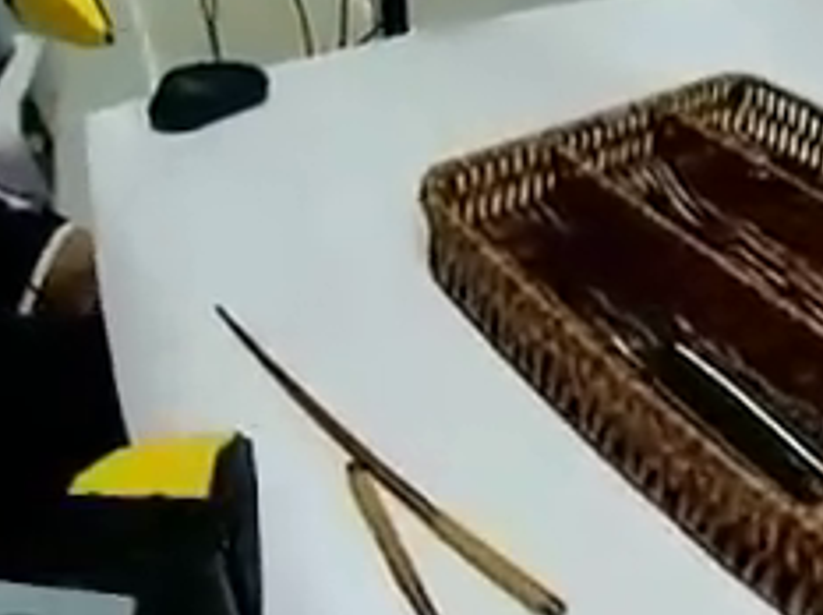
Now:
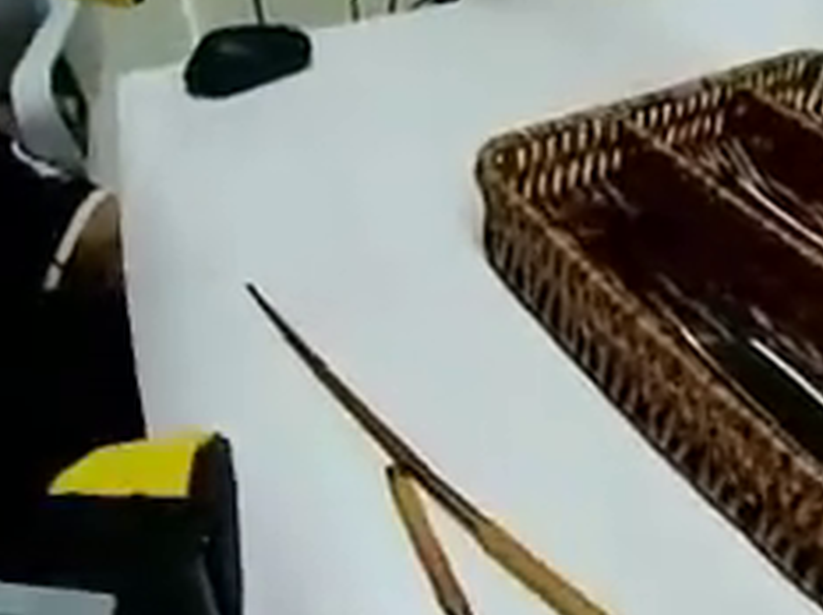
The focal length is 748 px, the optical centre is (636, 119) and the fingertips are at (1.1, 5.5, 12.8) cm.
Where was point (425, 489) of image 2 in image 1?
[380, 482]
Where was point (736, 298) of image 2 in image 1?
[662, 307]
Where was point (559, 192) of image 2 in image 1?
[498, 213]
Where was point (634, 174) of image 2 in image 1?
[565, 195]
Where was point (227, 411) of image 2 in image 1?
[204, 419]
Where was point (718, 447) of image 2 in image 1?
[640, 436]
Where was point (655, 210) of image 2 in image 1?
[586, 228]
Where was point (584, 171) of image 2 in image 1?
[521, 193]
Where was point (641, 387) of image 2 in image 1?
[571, 386]
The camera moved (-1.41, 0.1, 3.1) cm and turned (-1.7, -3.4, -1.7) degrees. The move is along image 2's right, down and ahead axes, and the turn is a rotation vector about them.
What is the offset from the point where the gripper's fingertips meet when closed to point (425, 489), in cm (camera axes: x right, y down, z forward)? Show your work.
In image 1: (380, 482)
Lens distortion: too large to triangulate
Depth ≈ 23.3 cm
Right of the camera ≈ -7.5 cm
Down from the camera ≈ 13.1 cm
From the fingertips = (right, down, depth) - fingertips = (-7.5, 13.1, 23.3) - (1.1, 5.5, 12.8) = (-8.6, 7.6, 10.5) cm
If I closed now, would that point be between the fingertips? no
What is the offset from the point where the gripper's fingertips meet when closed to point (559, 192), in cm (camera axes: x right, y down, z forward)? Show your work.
In image 1: (498, 213)
Lens distortion: too large to triangulate
Depth ≈ 38.5 cm
Right of the camera = (x - centre x) × depth / focal length = (559 - 636) × 38.5 / 748 = -4.0 cm
Down from the camera = (y - centre y) × depth / focal length = (192 - 119) × 38.5 / 748 = 3.8 cm
From the fingertips = (right, down, depth) - fingertips = (-4.0, 3.8, 38.5) - (1.1, 5.5, 12.8) = (-5.1, -1.7, 25.7) cm
If I closed now, would that point be between the fingertips? no
